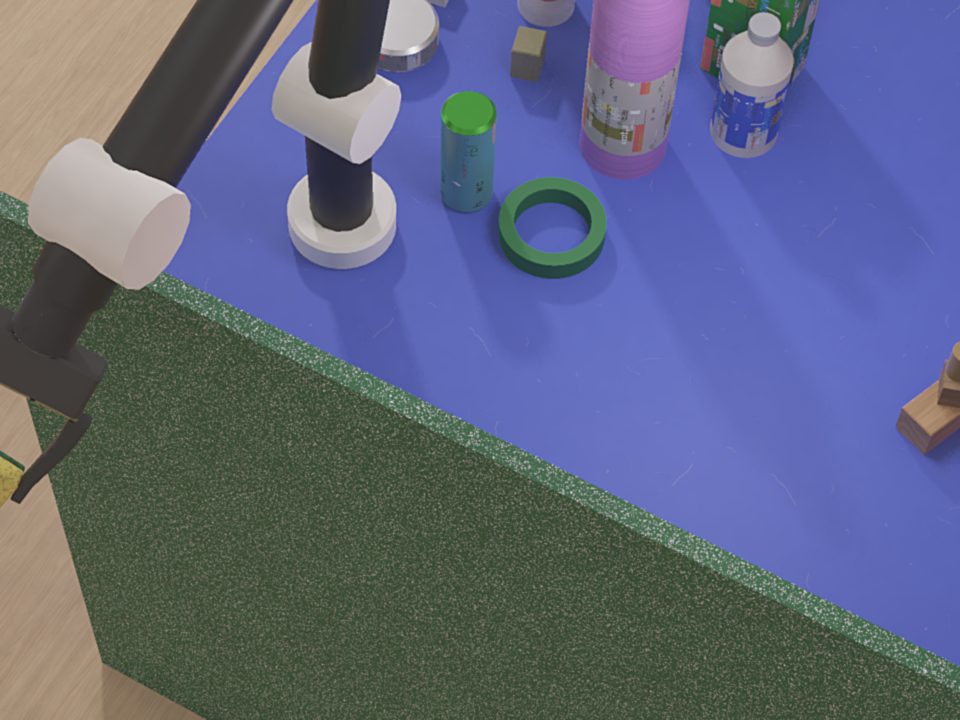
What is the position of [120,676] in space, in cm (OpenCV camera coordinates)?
(-42.9, 37.8, 273.7)

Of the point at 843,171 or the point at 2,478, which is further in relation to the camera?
the point at 843,171

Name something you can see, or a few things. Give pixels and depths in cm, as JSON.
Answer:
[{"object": "bottle", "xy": [752, 89], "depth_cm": 221.6}, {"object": "can", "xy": [467, 151], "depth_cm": 217.5}]

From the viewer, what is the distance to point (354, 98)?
204.0 centimetres

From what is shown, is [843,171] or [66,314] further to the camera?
[843,171]

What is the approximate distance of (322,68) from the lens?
79.83 inches

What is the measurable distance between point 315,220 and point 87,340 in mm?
287

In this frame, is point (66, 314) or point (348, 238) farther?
point (348, 238)

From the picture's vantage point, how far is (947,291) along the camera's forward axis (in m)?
2.23

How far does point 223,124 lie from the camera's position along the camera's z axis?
2316mm

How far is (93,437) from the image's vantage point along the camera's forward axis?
220.3cm

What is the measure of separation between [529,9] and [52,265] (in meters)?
0.84

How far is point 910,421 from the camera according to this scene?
83.44 inches

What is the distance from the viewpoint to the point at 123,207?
1.64 metres

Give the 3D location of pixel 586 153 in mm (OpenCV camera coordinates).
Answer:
(106, -206, 2292)

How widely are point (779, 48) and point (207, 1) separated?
68.9 centimetres

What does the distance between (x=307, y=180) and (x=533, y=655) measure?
1.707ft

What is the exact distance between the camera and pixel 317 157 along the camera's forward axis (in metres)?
2.12
